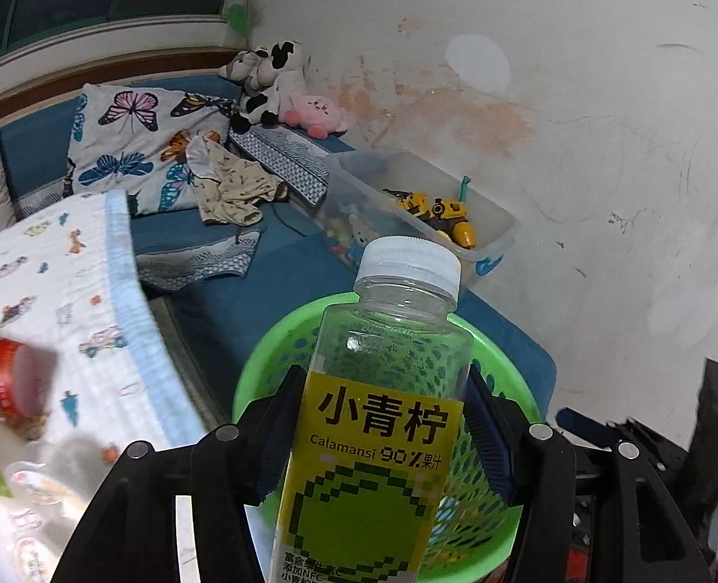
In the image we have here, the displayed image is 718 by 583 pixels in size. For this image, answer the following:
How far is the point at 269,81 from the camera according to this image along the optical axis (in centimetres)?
93.7

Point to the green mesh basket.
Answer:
[272, 352]

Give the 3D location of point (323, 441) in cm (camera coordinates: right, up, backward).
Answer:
(-1.1, -4.6, -9.1)

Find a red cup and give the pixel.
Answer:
(1, 378)

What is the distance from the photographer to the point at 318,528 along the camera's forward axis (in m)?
0.081

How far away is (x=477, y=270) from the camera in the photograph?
633 millimetres

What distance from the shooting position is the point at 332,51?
2.974ft

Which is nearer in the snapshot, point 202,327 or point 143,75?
point 202,327

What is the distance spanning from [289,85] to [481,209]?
771mm

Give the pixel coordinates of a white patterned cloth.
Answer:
[69, 311]

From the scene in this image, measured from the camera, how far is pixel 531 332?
31.91 inches

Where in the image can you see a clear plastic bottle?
[377,436]

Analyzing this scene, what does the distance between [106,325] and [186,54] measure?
1.407 meters

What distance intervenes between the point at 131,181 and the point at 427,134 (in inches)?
34.91

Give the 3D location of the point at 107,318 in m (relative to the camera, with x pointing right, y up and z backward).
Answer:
(-0.226, -0.024, -0.221)

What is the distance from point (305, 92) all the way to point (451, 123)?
55.5 centimetres

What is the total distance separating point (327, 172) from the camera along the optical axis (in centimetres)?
82.1

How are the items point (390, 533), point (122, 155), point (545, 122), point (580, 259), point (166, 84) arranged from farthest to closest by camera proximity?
point (166, 84) → point (122, 155) → point (580, 259) → point (545, 122) → point (390, 533)

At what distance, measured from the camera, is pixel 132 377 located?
0.196 metres

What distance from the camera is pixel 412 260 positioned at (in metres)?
0.110

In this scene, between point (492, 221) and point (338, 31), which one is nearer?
point (492, 221)
